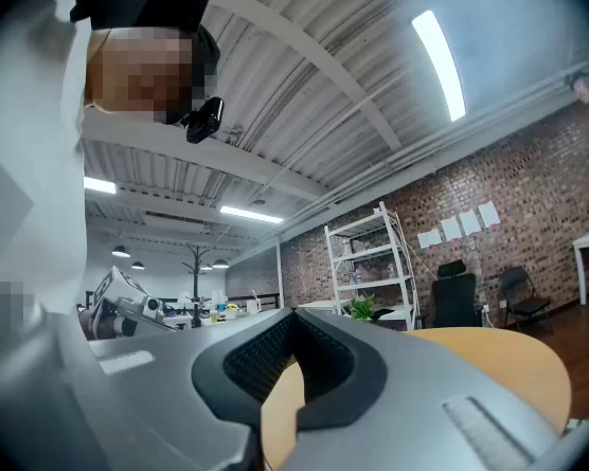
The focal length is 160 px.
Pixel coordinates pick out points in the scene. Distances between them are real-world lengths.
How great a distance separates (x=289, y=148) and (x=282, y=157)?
8.10 inches

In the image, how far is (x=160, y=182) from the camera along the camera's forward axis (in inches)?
98.61

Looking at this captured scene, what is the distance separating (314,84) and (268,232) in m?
3.741

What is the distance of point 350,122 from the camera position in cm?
183.7

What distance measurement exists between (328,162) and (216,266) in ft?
14.930

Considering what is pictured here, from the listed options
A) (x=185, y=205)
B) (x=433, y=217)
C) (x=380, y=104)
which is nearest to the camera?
(x=380, y=104)

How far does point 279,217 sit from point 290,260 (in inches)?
64.34

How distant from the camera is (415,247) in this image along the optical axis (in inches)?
81.86

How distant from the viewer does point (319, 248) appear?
368.7cm

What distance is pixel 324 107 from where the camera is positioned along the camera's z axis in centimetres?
163.8

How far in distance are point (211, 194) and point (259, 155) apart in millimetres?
1499

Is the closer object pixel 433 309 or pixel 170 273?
pixel 433 309

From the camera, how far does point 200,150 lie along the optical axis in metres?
1.713

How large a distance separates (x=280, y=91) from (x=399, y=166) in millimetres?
2043

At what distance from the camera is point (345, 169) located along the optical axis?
2.841 meters

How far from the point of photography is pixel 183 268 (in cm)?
518.0

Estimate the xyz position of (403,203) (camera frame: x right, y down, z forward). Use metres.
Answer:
(1.795, -0.519, 2.311)

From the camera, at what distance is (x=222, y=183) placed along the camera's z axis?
112.83 inches

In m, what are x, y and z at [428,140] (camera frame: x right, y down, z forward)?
(1.830, -1.298, 1.588)

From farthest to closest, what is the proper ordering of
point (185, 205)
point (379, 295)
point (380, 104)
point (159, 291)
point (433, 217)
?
point (159, 291), point (185, 205), point (379, 295), point (433, 217), point (380, 104)

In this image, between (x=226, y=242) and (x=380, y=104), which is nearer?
(x=380, y=104)

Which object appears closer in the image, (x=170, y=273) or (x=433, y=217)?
(x=433, y=217)

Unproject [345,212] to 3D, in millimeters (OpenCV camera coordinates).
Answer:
(1069, -484, 3215)
